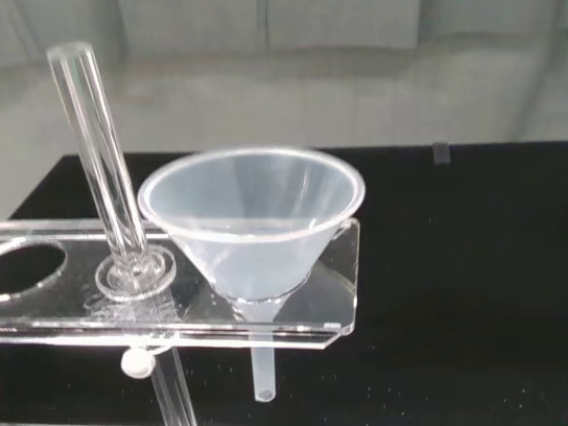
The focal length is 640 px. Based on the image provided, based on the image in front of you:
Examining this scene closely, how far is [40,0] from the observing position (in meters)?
1.017

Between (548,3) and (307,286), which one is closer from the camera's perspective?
(307,286)

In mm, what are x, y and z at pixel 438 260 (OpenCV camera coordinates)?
(136, 42, 563)

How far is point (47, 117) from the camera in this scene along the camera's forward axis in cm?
114.8

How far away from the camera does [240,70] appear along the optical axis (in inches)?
42.27

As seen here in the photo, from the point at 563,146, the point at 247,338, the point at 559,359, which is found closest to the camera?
the point at 247,338

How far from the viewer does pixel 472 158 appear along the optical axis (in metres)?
0.705

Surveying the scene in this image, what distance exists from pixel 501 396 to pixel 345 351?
11.5 cm

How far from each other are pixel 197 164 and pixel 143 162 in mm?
508

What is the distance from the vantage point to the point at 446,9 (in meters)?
0.996

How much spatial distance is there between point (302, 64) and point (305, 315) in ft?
2.835

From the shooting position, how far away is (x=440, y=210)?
628mm

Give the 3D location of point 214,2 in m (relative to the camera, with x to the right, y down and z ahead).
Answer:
(-0.107, -0.324, 0.997)

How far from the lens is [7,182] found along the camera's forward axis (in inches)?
48.89

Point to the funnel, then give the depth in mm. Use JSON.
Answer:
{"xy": [253, 221], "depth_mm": 282}

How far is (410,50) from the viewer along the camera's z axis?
1039 mm

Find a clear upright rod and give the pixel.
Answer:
(100,178)

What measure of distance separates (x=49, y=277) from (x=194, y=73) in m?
0.834
